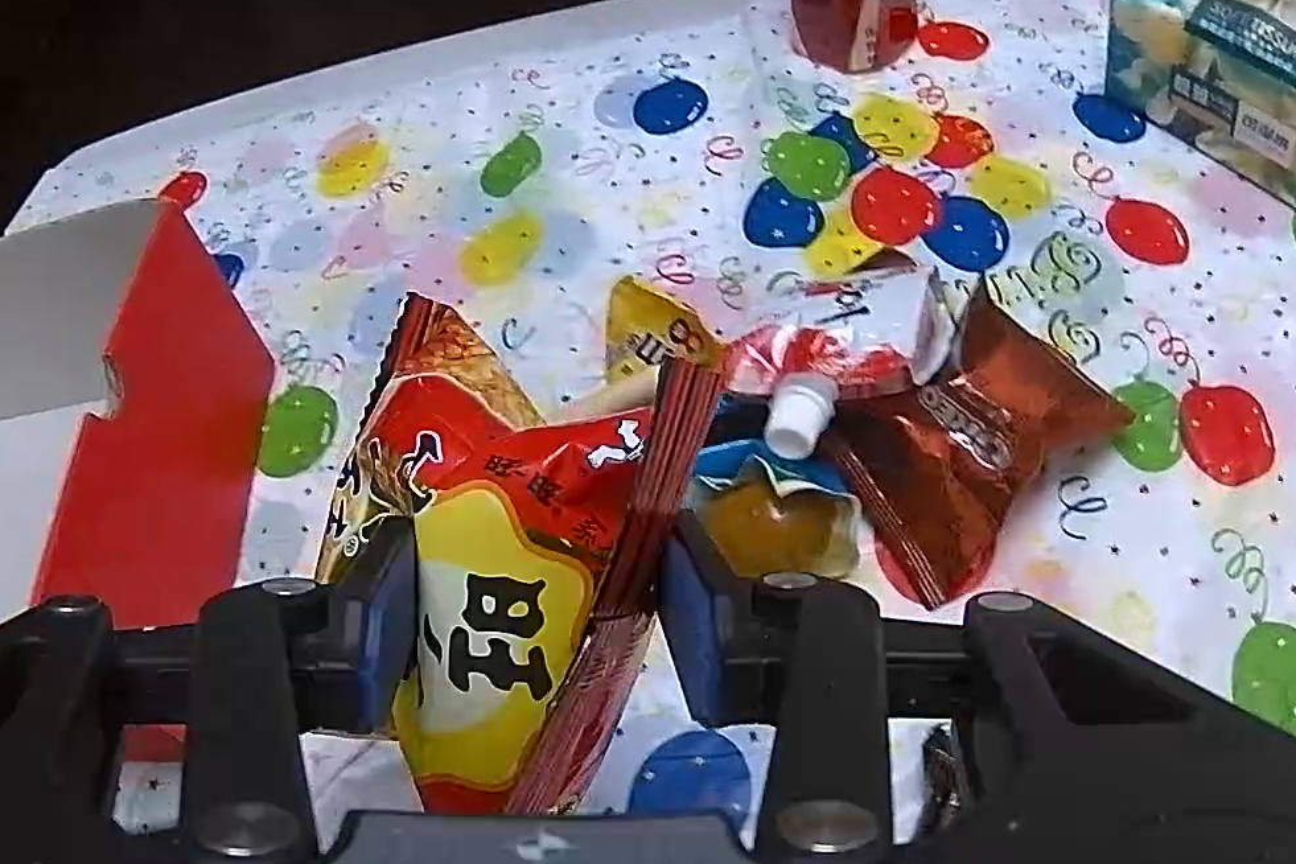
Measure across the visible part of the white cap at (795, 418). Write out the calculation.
Actual size: about 2.7 cm
Opposite edges: (776, 455), (816, 380)
Size in the image = sqrt((816 - 776)^2 + (455 - 380)^2) = 85 px
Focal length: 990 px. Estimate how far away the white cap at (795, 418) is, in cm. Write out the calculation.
Distance = focal length * actual size / size in the image = 990 * 2.7 / 85 = 31.4 cm
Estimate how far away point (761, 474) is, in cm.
30.2
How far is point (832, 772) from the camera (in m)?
0.06
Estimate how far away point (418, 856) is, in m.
0.05
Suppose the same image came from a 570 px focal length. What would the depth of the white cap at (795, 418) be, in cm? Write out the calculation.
Distance = focal length * actual size / size in the image = 570 * 2.7 / 85 = 18.1 cm
